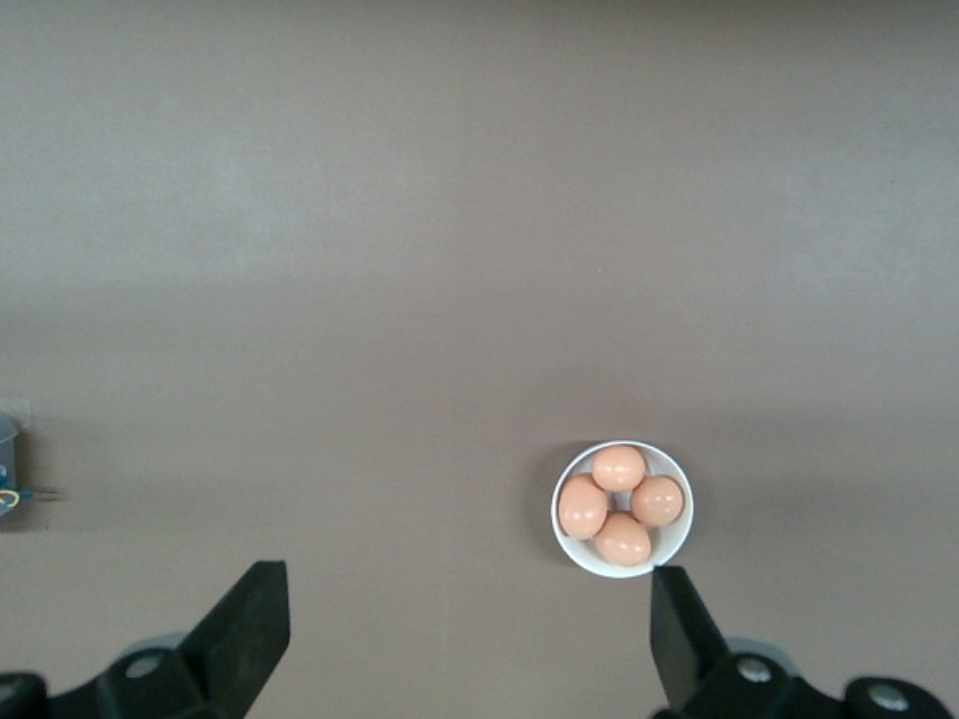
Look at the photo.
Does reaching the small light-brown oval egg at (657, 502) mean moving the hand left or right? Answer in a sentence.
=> With respect to the fingers, the small light-brown oval egg at (657, 502) is located on the right.
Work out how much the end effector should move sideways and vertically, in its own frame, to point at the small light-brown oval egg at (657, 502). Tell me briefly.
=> It's 13.2 centimeters right and 10.5 centimeters down.
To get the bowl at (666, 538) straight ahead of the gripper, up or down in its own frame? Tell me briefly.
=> Move down.
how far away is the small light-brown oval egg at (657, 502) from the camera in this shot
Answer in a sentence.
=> The camera is separated from the small light-brown oval egg at (657, 502) by 51.8 centimeters.
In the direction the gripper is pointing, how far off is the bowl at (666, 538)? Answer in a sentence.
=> Counting only the direction the gripper points, the bowl at (666, 538) is ahead of the jaw tips by 34.9 centimeters.
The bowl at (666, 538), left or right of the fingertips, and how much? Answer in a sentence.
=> The left-right offset of the bowl at (666, 538) with respect to the end effector is 14.3 centimeters right.
